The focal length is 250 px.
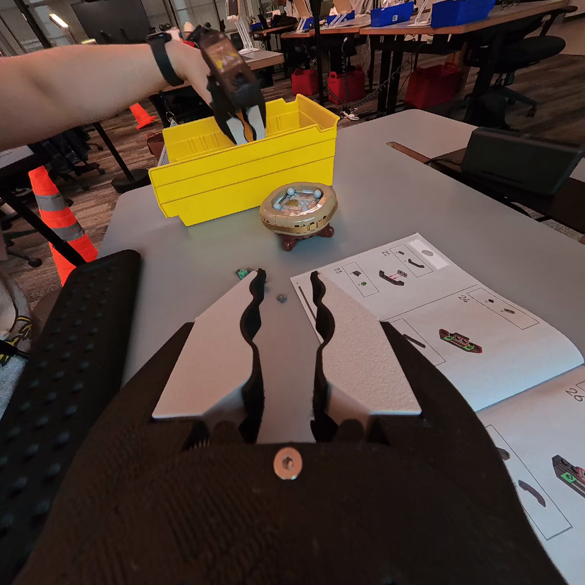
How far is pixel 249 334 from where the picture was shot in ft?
0.344

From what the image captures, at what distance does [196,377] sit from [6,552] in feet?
0.702

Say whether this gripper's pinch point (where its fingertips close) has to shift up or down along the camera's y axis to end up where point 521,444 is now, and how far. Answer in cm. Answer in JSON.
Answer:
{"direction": "down", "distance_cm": 11.3}

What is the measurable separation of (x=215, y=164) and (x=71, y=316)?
26.4cm

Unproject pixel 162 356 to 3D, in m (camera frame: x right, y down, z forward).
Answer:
(-0.042, 0.021, 0.080)

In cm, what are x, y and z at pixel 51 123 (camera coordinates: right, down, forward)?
(-36.9, -25.9, 37.5)

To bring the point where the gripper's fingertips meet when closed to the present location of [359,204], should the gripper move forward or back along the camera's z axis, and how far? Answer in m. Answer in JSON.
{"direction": "forward", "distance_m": 0.228}

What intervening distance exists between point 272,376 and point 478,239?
0.286m

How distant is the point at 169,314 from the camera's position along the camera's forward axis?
291 millimetres

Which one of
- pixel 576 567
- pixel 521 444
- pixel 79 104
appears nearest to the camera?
pixel 576 567

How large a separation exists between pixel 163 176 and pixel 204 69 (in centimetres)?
22.0

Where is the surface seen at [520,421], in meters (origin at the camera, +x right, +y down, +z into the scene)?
(0.157, 0.089, 0.169)

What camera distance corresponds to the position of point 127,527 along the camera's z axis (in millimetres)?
42

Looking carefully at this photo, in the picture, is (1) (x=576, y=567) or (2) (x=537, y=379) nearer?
(1) (x=576, y=567)

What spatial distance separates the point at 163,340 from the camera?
0.876 ft

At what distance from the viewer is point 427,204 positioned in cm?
35.5

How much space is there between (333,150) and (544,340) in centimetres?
35.0

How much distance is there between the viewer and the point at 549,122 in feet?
6.596

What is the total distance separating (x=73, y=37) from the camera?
4491 mm

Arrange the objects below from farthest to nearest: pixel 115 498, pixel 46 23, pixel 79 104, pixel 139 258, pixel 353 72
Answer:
1. pixel 46 23
2. pixel 353 72
3. pixel 79 104
4. pixel 139 258
5. pixel 115 498

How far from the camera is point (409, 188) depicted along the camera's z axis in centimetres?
39.0

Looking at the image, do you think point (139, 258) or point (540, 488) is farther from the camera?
point (139, 258)

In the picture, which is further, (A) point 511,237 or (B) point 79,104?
(B) point 79,104

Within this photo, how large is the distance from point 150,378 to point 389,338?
78 millimetres

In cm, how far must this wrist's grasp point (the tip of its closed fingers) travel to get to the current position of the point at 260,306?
13.3

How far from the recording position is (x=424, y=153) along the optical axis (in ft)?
1.517

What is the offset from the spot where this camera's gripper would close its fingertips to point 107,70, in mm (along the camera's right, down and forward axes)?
(-292, -339, 236)
